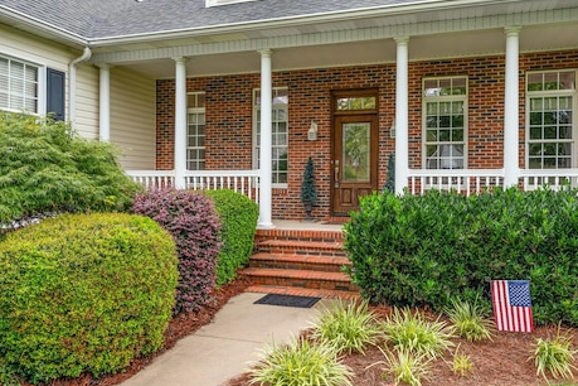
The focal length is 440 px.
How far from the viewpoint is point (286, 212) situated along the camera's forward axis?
923 centimetres

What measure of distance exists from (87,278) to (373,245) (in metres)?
2.67

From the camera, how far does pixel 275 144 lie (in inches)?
371

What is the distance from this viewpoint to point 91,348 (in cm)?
342

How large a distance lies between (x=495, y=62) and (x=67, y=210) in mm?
7160

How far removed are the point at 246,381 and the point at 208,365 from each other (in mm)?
590

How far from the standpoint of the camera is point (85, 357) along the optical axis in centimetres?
342

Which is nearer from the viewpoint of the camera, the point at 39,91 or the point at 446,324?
the point at 446,324

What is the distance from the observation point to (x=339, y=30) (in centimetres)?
678

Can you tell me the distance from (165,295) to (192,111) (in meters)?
6.81

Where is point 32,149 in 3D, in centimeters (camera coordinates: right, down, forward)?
(-247, -43, 454)

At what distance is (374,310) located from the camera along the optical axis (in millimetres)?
4627

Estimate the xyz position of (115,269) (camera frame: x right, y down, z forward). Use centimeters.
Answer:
(-131, 58, 352)

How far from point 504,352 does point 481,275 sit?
866mm

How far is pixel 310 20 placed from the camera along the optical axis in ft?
21.8

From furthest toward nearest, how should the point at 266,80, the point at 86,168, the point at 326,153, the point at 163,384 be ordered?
the point at 326,153
the point at 266,80
the point at 86,168
the point at 163,384

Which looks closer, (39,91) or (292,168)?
(39,91)

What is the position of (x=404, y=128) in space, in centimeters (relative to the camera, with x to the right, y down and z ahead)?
(173, -97, 641)

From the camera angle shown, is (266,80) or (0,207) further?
(266,80)

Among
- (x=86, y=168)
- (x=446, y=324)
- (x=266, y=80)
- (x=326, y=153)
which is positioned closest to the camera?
(x=446, y=324)

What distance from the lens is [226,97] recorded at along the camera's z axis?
31.9 ft

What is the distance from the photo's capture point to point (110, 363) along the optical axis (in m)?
3.54

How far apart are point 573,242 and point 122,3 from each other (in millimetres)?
11082
